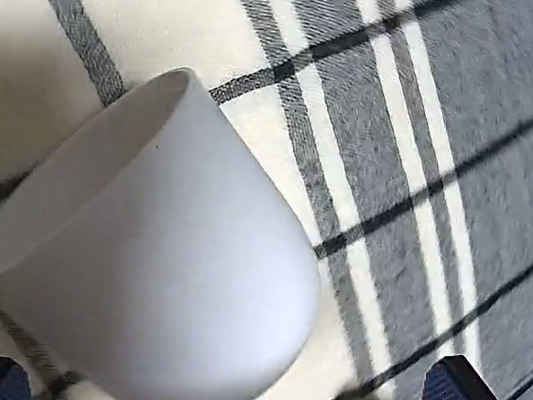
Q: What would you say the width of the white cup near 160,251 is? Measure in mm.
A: 59 mm.
